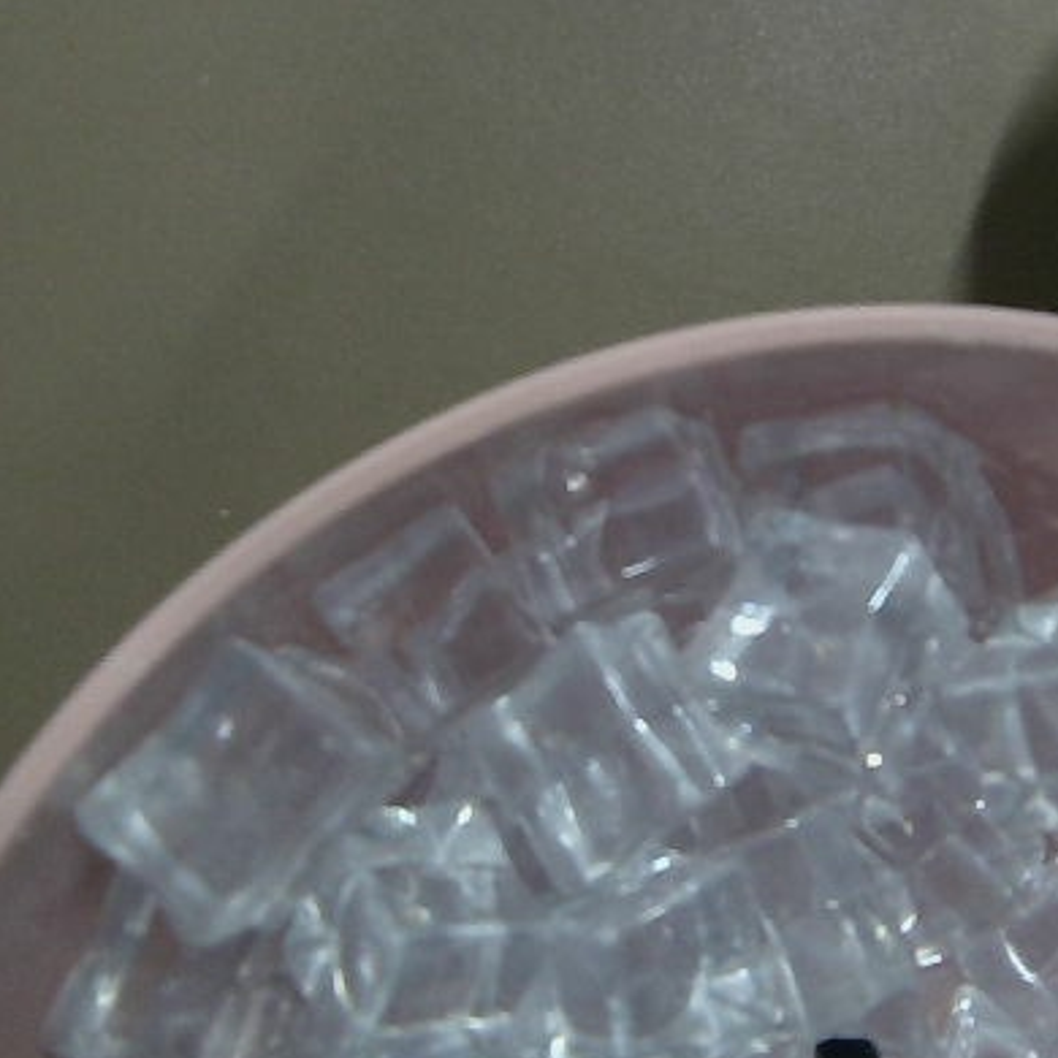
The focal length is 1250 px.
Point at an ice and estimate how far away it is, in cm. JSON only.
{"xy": [223, 798], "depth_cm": 13.1}
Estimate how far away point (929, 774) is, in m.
0.138
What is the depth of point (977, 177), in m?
0.219
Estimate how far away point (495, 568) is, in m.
0.141
